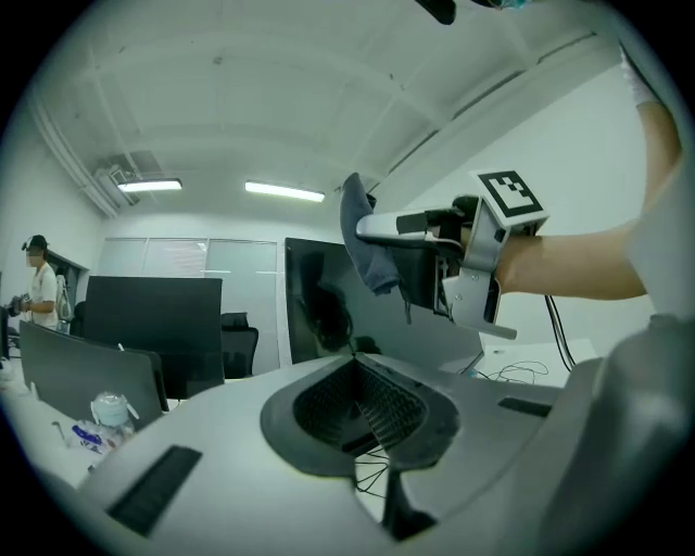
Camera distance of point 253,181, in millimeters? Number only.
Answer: 1893
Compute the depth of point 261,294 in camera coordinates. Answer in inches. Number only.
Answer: 94.8
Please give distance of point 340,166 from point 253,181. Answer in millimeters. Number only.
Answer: 1446
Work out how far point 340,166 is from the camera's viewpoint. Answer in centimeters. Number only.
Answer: 253.3
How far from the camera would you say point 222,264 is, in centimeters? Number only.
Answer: 222.4
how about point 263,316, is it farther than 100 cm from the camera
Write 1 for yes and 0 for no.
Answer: 1
